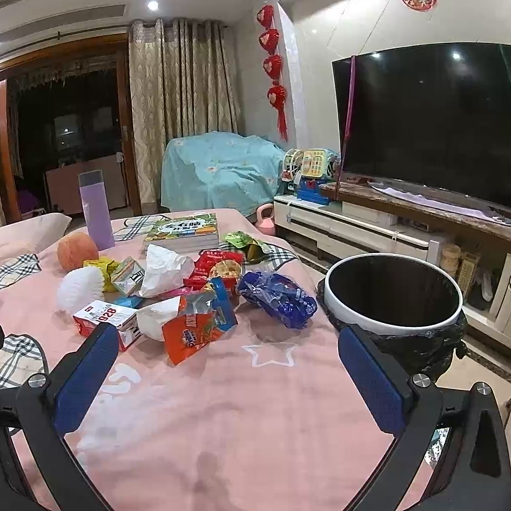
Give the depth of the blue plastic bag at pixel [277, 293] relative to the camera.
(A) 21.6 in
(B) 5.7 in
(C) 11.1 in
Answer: (C)
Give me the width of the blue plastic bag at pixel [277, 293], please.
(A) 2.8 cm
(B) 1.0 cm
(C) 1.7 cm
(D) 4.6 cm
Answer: (D)
